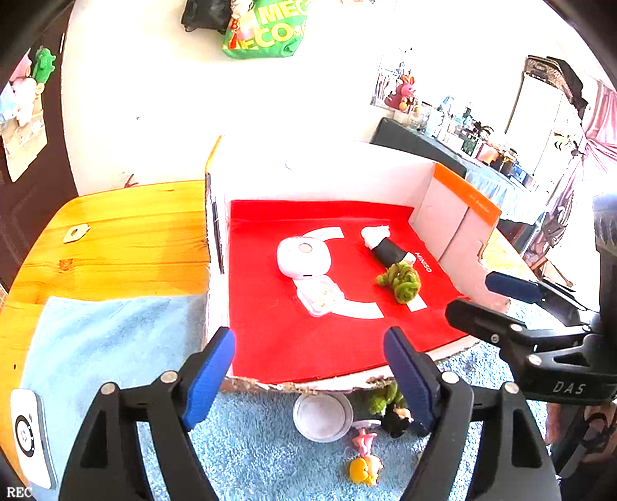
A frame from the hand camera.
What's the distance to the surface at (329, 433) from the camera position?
Close to 13.3cm.
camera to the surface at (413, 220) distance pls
Roughly 33.5cm from the viewpoint.
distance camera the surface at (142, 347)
15.1cm or so.
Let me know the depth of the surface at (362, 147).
It's about 25.2cm away.
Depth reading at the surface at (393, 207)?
The surface at (393, 207) sits about 31.7cm away.
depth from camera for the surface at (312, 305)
I'd say 19.8cm.
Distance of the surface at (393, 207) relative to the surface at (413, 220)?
The distance is about 4.5cm.
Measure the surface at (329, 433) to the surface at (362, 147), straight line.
approx 28.8cm
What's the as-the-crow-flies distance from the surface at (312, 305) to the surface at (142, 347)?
Close to 15.1cm.
